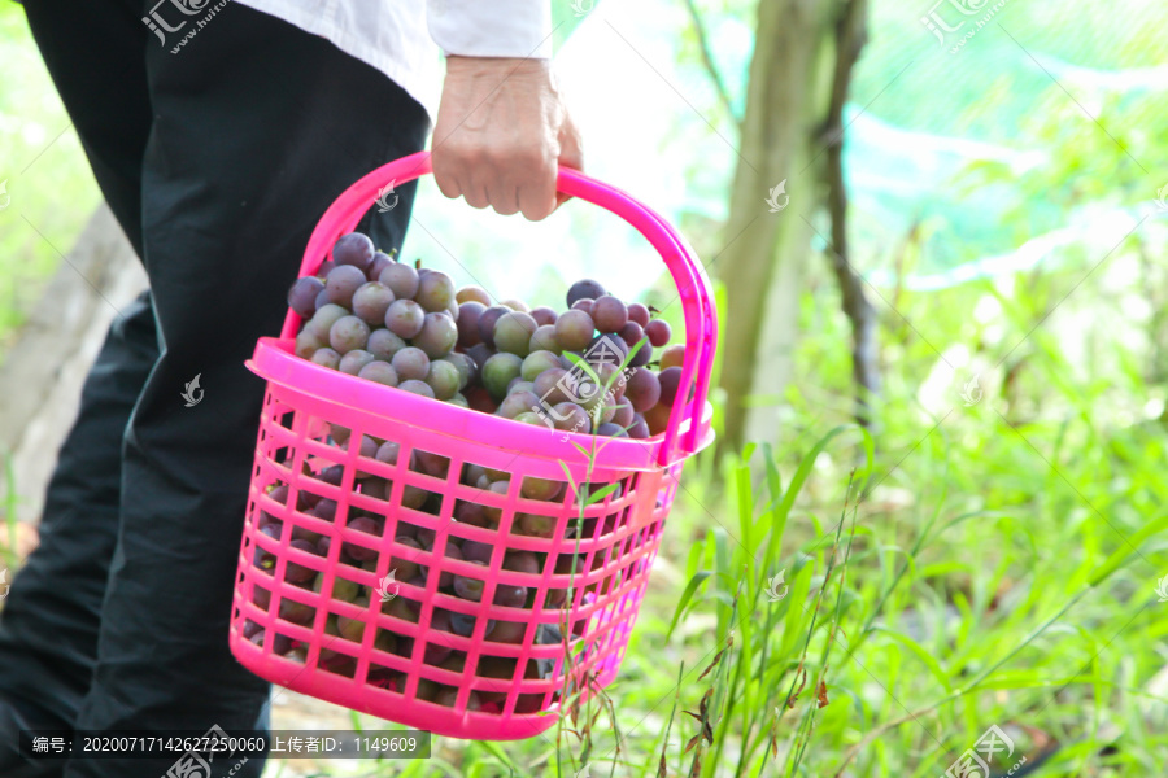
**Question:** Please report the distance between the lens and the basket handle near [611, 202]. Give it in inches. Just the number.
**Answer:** 29.7

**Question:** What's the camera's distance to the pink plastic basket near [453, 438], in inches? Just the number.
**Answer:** 26.2

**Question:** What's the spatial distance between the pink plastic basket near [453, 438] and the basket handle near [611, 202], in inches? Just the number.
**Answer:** 7.5

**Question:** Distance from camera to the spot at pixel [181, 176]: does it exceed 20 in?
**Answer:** Yes

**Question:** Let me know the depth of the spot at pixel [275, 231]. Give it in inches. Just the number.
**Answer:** 32.2

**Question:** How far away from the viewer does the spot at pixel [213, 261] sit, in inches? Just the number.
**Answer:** 31.5

